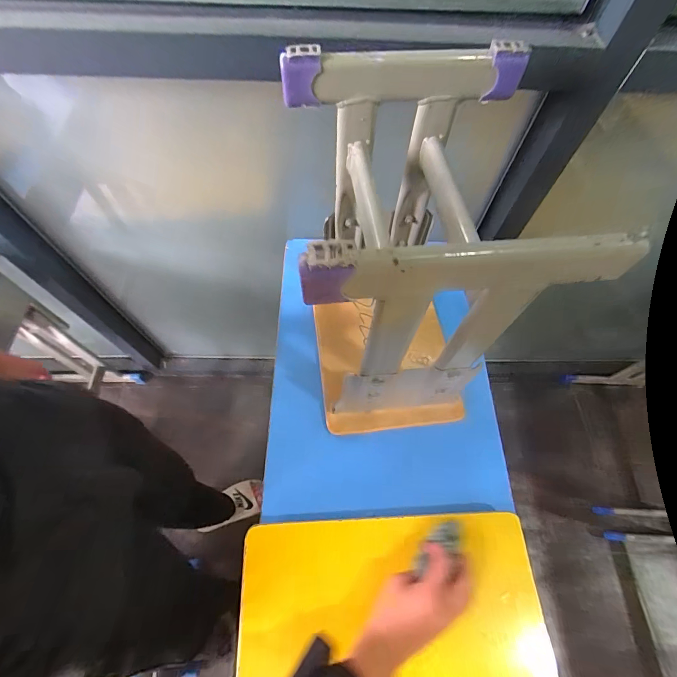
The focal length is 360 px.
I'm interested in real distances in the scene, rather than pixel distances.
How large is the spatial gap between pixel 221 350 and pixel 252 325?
18.5cm

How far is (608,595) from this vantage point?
3.406ft

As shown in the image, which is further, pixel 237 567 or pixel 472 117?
pixel 237 567

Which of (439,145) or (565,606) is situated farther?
(565,606)

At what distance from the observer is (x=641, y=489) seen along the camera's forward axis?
1.13 metres

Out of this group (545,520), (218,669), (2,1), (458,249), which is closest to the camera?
(458,249)

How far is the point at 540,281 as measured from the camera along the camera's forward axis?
287 millimetres

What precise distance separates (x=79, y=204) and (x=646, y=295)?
1634 mm

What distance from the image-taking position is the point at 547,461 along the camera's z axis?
47.71 inches

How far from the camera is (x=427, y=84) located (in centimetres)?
39.2

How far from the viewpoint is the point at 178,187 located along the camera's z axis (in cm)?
65.3

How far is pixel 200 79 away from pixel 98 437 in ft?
1.56

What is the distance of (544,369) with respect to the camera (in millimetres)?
1324

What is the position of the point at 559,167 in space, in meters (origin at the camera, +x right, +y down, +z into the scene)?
(0.346, -0.268, 0.557)

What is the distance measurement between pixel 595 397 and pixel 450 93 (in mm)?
1278

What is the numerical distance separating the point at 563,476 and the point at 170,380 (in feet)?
4.64

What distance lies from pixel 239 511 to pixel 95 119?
1038 mm

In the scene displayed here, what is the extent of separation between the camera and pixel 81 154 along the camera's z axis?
61.1cm

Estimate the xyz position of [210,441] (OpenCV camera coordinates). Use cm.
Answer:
(-45.6, 36.7, 127.0)

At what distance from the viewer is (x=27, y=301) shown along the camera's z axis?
861 millimetres

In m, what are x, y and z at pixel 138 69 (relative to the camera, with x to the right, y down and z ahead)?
(-0.251, -0.337, 0.445)

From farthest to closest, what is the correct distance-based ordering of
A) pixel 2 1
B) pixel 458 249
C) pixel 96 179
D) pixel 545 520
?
pixel 545 520
pixel 96 179
pixel 2 1
pixel 458 249

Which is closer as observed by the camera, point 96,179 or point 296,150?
point 296,150
